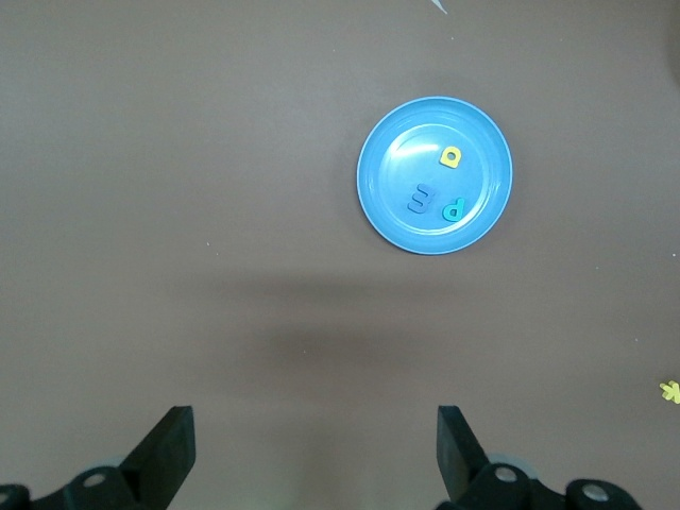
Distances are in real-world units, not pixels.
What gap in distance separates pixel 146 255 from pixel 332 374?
1.007ft

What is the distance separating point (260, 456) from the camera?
0.61 metres

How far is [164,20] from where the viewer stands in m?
0.51

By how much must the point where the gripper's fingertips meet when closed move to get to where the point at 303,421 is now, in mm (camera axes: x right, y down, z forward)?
(-48, 175, 438)

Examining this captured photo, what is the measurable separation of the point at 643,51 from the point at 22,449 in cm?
102.2

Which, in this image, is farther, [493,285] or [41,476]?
[41,476]

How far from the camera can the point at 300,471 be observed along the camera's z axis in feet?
2.02

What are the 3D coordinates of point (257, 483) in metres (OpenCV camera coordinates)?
(-0.130, 0.340, 0.620)

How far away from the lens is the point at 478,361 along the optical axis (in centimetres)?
58.7

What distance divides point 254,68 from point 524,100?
13.74 inches

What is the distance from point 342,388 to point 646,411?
1.477ft

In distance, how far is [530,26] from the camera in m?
0.51

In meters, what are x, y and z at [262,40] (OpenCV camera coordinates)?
(-0.101, -0.276, 0.515)

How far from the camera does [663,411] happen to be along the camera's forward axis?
603mm

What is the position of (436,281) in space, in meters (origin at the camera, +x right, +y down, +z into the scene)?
(0.128, 0.029, 0.568)

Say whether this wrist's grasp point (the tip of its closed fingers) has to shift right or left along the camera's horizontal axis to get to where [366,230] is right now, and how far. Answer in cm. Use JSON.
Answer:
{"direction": "right", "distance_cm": 4.1}

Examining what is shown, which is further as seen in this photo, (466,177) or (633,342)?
(633,342)

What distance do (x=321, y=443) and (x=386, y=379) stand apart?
13.9 cm

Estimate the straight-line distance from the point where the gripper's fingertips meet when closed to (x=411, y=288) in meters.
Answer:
0.42

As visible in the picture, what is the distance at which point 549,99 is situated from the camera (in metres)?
0.53

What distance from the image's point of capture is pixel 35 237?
0.56 m

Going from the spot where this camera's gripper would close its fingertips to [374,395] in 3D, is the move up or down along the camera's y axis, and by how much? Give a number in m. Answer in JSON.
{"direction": "down", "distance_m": 0.135}

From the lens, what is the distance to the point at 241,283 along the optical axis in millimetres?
568

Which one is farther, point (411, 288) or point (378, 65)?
point (411, 288)
